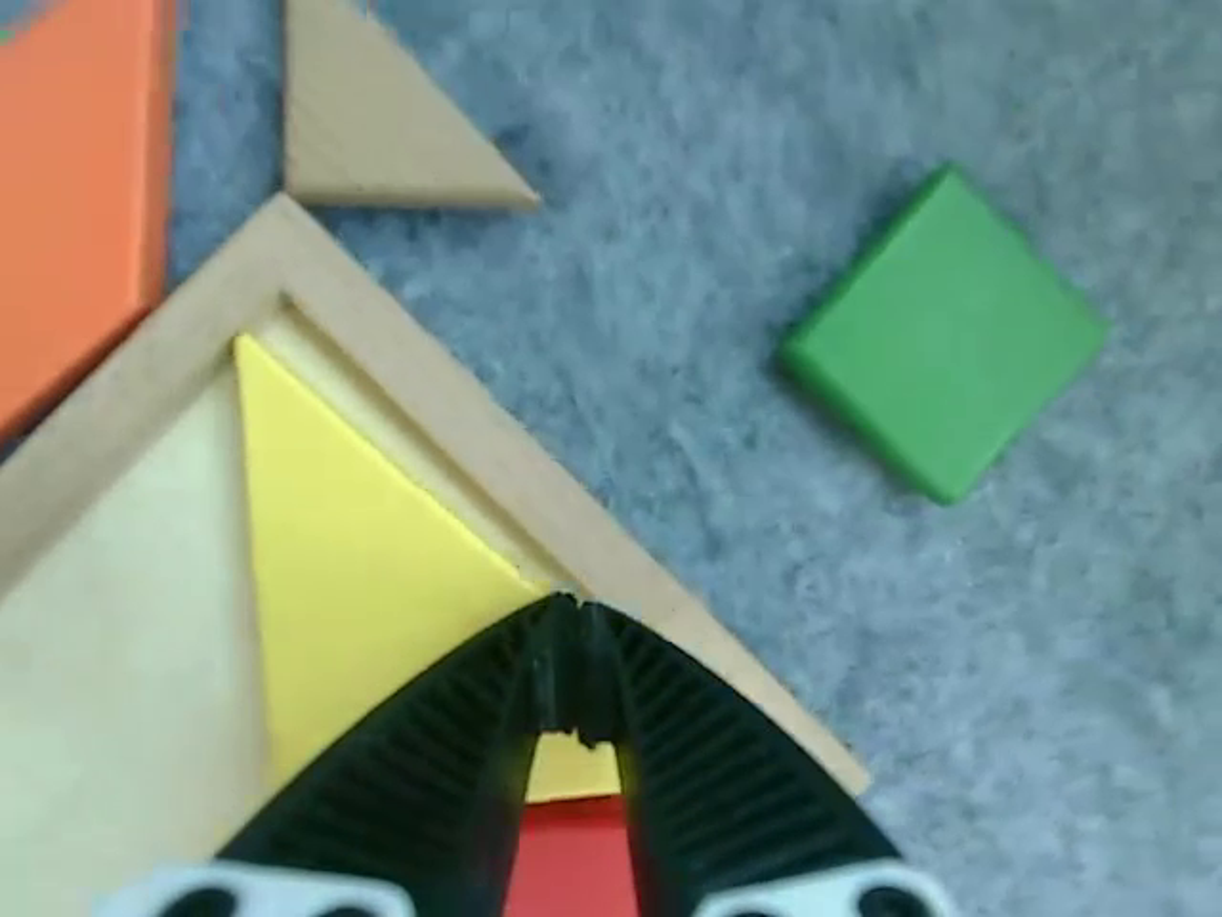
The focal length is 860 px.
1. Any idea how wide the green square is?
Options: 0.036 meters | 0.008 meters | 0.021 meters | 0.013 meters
0.036 meters
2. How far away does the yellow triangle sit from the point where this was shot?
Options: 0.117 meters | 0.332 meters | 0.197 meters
0.117 meters
